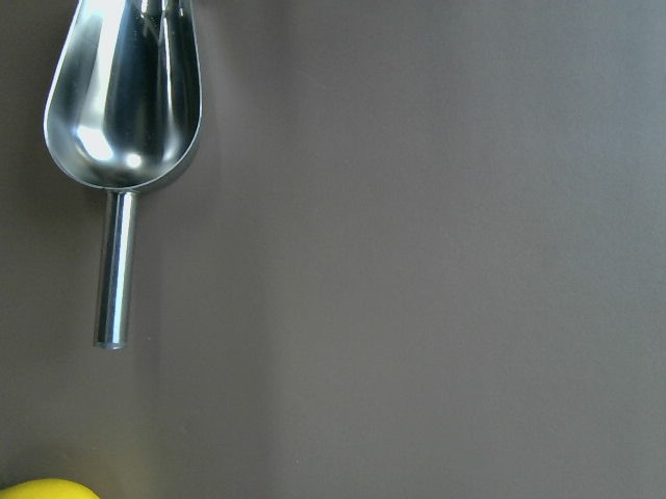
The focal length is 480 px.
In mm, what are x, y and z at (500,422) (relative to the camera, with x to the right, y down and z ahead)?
(115, 122, 335)

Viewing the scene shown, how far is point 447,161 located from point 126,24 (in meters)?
0.23

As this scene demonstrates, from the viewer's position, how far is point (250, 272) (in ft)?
1.10

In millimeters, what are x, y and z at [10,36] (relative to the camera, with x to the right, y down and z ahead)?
(-223, -146, 330)

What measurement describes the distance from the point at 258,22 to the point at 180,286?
0.618 feet

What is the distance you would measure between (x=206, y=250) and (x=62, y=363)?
13.2 cm

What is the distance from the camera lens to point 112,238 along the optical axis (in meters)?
0.29

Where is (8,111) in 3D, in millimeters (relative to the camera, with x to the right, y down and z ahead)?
(-226, -95, 333)

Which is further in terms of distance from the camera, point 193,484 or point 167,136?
point 193,484

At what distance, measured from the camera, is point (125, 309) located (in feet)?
0.94

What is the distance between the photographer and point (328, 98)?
1.070 ft

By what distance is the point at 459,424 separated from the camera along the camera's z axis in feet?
1.10

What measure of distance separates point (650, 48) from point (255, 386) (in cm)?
35.2

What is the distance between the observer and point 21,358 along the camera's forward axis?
0.34 m

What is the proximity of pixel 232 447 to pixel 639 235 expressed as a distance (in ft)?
1.04

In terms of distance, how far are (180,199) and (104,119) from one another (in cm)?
6.8

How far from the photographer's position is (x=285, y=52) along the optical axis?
325mm

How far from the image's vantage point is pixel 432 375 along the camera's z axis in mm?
335

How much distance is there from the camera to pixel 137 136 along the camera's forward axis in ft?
1.03

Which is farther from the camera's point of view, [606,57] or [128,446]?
[128,446]
